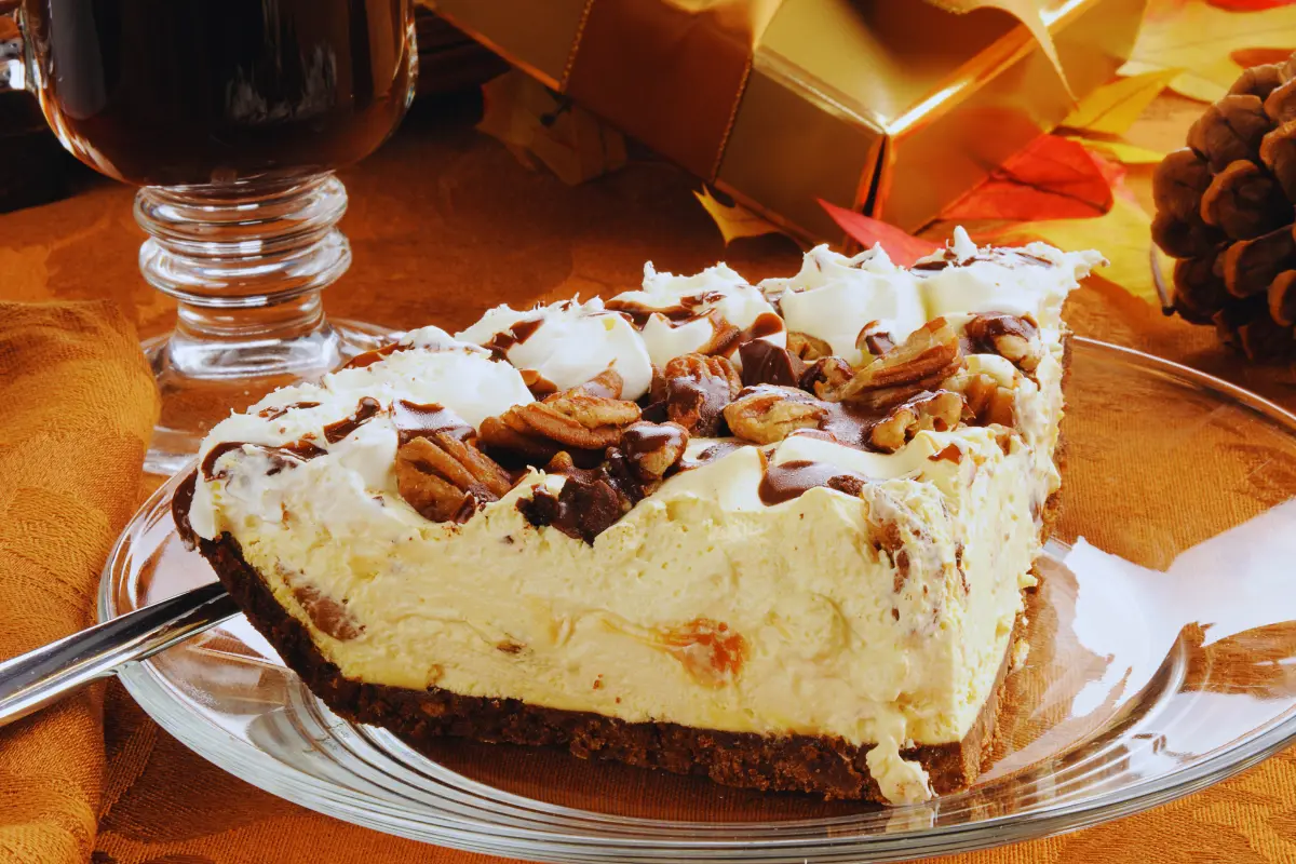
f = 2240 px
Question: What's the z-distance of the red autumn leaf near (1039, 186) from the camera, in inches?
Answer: 21.0

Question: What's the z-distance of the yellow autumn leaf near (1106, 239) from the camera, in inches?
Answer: 20.6

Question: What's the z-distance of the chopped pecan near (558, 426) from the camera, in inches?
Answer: 13.4

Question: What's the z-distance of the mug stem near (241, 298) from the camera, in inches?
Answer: 18.5

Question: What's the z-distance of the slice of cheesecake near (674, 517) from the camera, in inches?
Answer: 13.0

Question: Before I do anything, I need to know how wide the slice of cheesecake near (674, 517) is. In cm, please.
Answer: 7.7

